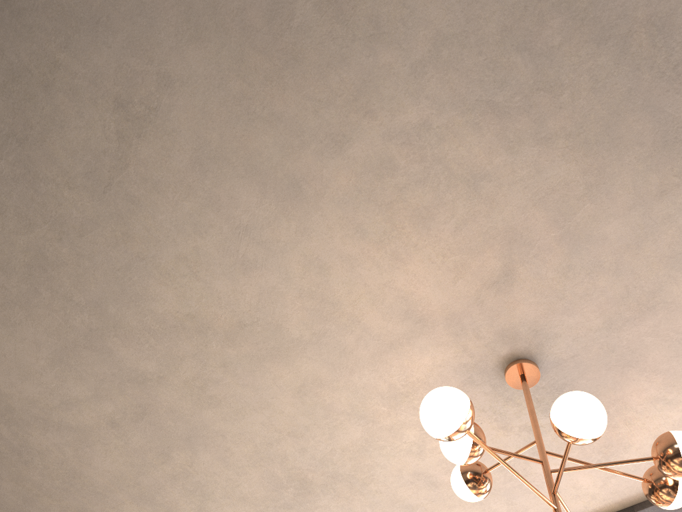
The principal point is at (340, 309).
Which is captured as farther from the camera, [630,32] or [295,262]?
[295,262]

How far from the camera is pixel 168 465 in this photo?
363cm

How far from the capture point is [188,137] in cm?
254

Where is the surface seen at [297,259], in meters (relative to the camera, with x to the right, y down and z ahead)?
(-0.21, -0.24, 2.79)

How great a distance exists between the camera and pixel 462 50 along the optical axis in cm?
225

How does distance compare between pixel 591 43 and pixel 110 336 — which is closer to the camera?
pixel 591 43

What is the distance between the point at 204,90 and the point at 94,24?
48 cm

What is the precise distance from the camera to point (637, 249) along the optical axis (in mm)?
2588

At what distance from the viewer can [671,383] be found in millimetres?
2931

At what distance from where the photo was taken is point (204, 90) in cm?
243

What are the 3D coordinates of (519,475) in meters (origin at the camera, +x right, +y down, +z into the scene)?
(0.66, 0.61, 2.18)

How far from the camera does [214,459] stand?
11.7 feet

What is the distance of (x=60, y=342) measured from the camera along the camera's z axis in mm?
3212

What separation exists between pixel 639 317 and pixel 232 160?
6.59 ft

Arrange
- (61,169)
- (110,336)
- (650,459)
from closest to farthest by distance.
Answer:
(650,459) < (61,169) < (110,336)

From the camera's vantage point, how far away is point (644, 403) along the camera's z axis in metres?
3.01

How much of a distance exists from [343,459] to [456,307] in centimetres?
120

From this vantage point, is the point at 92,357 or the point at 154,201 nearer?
the point at 154,201

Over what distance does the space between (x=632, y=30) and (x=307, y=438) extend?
2494 millimetres

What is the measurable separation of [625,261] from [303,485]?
220 cm

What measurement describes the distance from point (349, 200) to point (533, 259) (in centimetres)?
87

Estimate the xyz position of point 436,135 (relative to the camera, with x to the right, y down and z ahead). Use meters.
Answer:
(0.39, -0.72, 2.43)

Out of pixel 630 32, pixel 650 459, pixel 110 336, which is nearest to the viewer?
pixel 630 32
